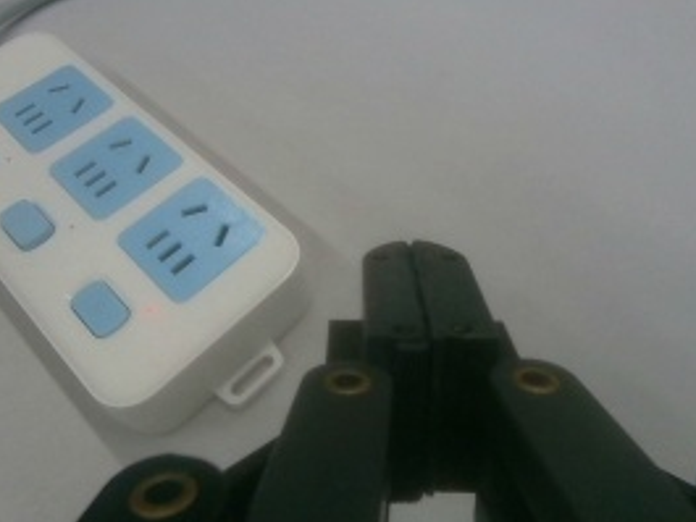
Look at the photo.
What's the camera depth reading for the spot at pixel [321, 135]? The camera is 22.9 cm from the spot at pixel [321, 135].
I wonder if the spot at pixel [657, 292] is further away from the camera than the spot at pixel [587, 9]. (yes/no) No
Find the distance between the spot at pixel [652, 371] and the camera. Somewhere near 17.2 cm.
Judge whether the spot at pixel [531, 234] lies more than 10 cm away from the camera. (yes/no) Yes
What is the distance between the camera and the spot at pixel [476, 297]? Depth: 9.1 cm.
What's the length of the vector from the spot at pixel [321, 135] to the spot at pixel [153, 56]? I'd say 9.5 cm.
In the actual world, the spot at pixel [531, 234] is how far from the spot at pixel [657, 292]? roughly 4.4 cm
